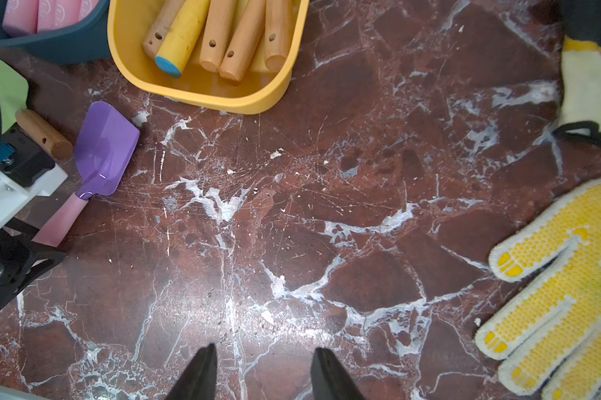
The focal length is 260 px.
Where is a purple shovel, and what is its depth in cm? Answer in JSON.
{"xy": [107, 135], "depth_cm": 27.9}
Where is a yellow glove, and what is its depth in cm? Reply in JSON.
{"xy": [564, 327], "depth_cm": 22.3}
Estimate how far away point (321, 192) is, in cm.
25.9
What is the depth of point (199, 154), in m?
0.279
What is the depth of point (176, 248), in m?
0.288
